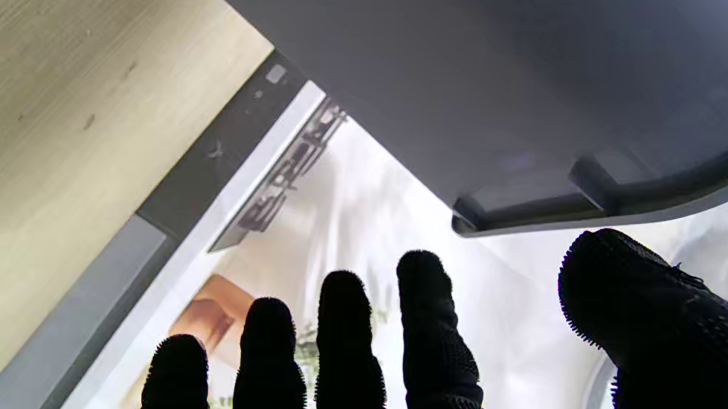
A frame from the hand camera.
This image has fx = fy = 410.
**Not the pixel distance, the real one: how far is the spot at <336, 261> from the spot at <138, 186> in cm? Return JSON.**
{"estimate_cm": 25}

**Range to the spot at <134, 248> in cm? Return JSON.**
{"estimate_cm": 52}

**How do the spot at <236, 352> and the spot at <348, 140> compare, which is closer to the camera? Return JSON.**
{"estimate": "spot at <236, 352>"}

